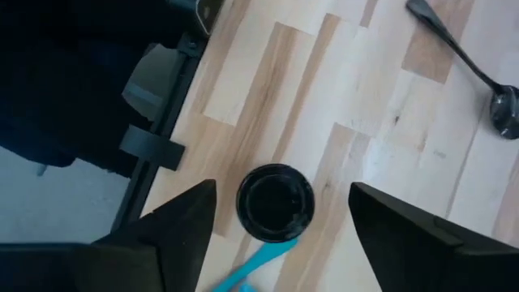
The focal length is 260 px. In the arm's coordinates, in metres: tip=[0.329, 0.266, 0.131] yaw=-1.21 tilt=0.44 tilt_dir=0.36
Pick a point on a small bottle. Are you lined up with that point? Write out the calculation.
Small bottle: pixel (276, 202)
Spot straight below the gripper: (278, 186)
Error right in the picture ≈ -0.002 m
Error up in the picture ≈ -0.009 m
Picture right, in the arm's axes = (cos(yaw), sin(yaw)) = (cos(-1.21), sin(-1.21)) = (0.353, -0.936)
Picture up, in the arm's axes = (-sin(yaw), cos(yaw)) = (0.936, 0.353)
Move = error right · picture right + error up · picture up = -0.002 · (0.353, -0.936) + (-0.009) · (0.936, 0.353) = (-0.009, -0.001) m
Goal = tip + move = (0.329, 0.266) + (-0.009, -0.001) = (0.320, 0.265) m
Length of the move = √((-0.009)² + (-0.001)²) = 0.009 m
Lined up (within 0.02 m)? 0.009 < 0.02, so yes
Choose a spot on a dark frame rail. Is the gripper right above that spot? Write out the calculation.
Dark frame rail: pixel (168, 115)
Spot straight below the gripper: (278, 186)
Error right in the picture ≈ -0.099 m
Error up in the picture ≈ 0.061 m
Picture right, in the arm's axes = (cos(yaw), sin(yaw)) = (cos(-1.21), sin(-1.21)) = (0.353, -0.936)
Picture up, in the arm's axes = (-sin(yaw), cos(yaw)) = (0.936, 0.353)
Move = error right · picture right + error up · picture up = -0.099 · (0.353, -0.936) + 0.061 · (0.936, 0.353) = (0.022, 0.114) m
Goal = tip + move = (0.329, 0.266) + (0.022, 0.114) = (0.351, 0.380) m
Length of the move = √(0.022² + 0.114²) = 0.116 m
Lined up (within 0.02 m)? 0.116 ≥ 0.02, so no
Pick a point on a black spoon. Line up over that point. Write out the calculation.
Black spoon: pixel (462, 49)
Spot straight below the gripper: (278, 186)
Error right in the picture ≈ 0.189 m
Error up in the picture ≈ 0.130 m
Picture right, in the arm's axes = (cos(yaw), sin(yaw)) = (cos(-1.21), sin(-1.21)) = (0.353, -0.936)
Picture up, in the arm's axes = (-sin(yaw), cos(yaw)) = (0.936, 0.353)
Move = error right · picture right + error up · picture up = 0.189 · (0.353, -0.936) + 0.130 · (0.936, 0.353) = (0.188, -0.131) m
Goal = tip + move = (0.329, 0.266) + (0.188, -0.131) = (0.517, 0.135) m
Length of the move = √(0.188² + (-0.131)²) = 0.229 m
Already lined up (within 0.02 m)? 0.229 ≥ 0.02, so no
